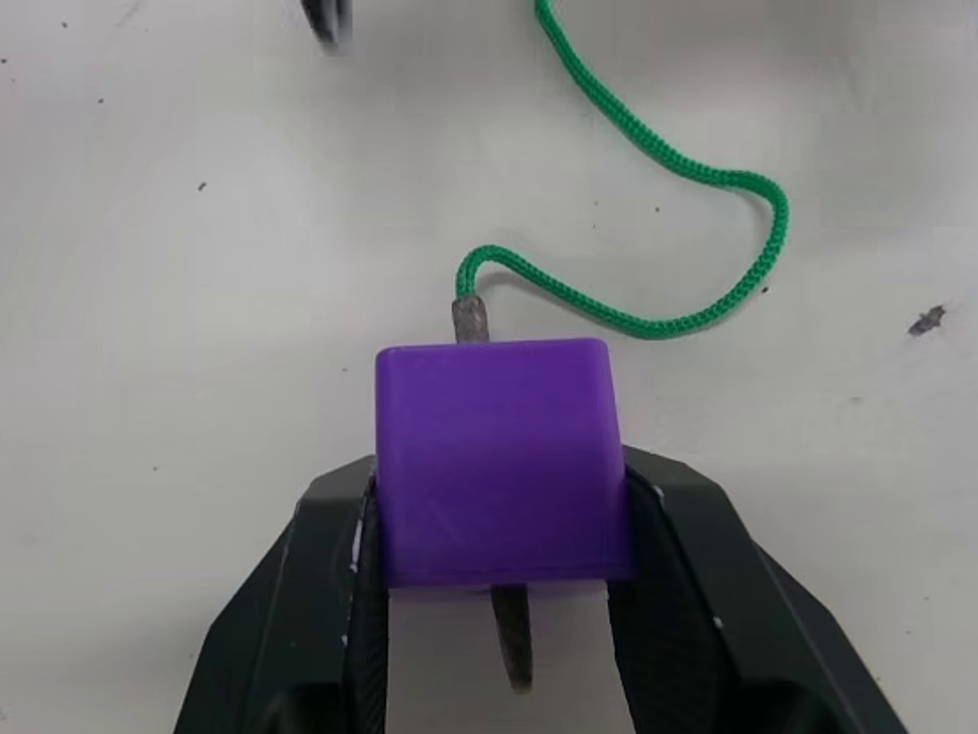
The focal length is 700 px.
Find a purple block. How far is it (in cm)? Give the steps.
Location: (498, 461)
Endpoints: (378, 469), (622, 457)
Size in the image = sqrt((622 - 378)^2 + (469 - 457)^2) = 244 px
True size ≈ 2.9 cm
Distance = focal length * true size / size in the image = 700 * 2.9 / 244 = 8.3 cm
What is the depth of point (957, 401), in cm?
10.8
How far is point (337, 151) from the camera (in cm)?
12.8
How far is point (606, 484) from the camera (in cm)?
7.9
